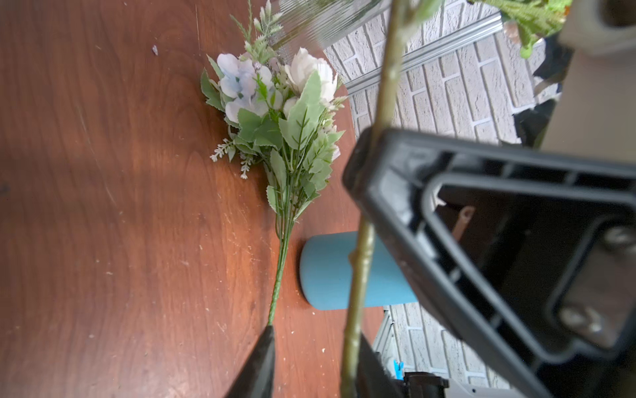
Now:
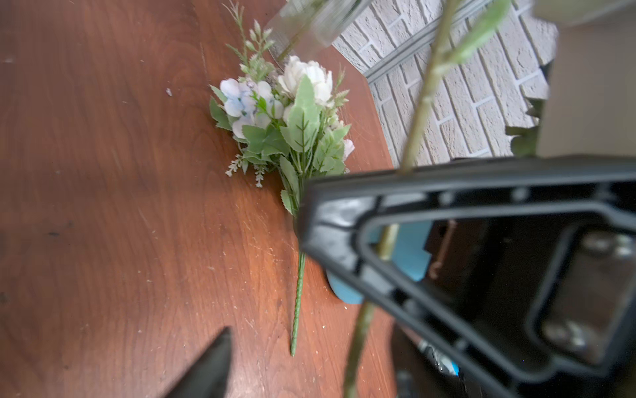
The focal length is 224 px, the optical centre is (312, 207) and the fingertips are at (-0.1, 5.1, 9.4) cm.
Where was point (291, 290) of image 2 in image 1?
[266, 292]
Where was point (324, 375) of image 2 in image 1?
[289, 383]
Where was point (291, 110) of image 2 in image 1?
[294, 104]
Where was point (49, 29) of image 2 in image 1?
out of view
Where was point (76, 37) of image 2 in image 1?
out of view
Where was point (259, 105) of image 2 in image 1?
[260, 91]
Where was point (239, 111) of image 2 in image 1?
[235, 92]
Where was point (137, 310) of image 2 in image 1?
[91, 309]
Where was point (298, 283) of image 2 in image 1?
[275, 286]
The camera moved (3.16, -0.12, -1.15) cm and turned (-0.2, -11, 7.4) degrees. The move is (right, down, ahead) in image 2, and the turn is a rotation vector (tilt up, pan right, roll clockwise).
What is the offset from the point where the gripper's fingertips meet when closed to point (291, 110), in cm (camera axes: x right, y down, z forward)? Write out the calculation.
Same point in image 1: (294, 104)
Lens distortion: small
Without the rotation = (294, 104) rotated by (0.2, 11, -7.4) degrees = (324, 104)
Disparity in x = 324 - 291 = 33 px
Pixels from centre = 324 - 312 = 12 px
Depth = (focal length * move right - pixels from centre * move ahead) / disparity = (224 * 3.16 - 12 * (-1.15)) / 33 = (707.84 - (-13.8)) / 33 = 721.64 / 33 = 21.9 cm
Right of the camera ~ -2.1 cm
Down from the camera ~ -8.8 cm
Offset = (right, down, depth) - fingertips = (-2.1, -8.8, 21.9) - (-0.1, 5.1, 9.4) = (-2.0, -13.9, 12.5) cm
Between the fingers? no
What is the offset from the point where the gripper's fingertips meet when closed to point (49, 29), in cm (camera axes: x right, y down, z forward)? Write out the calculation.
Same point in image 1: out of view, so can't triangulate
Estimated depth ~ 15.5 cm
Right of the camera ~ -18.2 cm
Down from the camera ~ -11.6 cm
Offset = (right, down, depth) - fingertips = (-18.2, -11.6, 15.5) - (-0.1, 5.1, 9.4) = (-18.1, -16.7, 6.1) cm
Between the fingers? no
